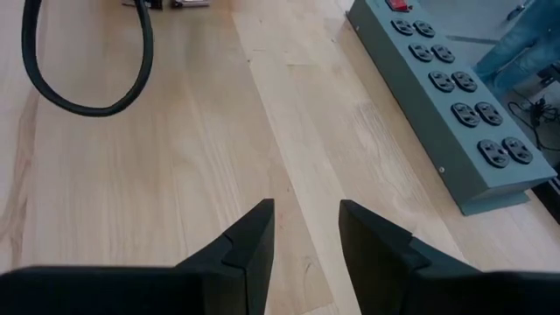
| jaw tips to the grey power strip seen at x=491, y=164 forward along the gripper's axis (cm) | 16 |
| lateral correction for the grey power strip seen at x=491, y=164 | right |
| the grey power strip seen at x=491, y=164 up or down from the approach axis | down |
